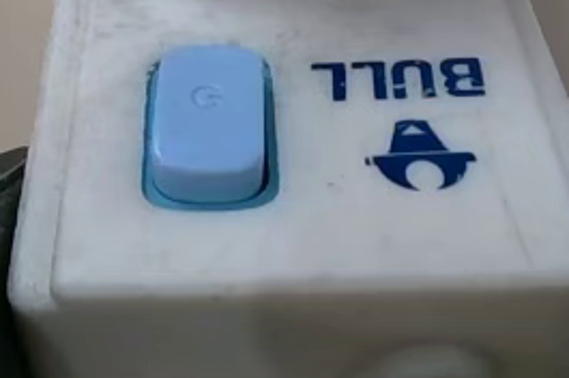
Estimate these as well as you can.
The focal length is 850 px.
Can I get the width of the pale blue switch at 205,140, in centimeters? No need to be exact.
Approximately 1 centimeter
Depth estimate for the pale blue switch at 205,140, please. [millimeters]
Approximately 78 millimeters
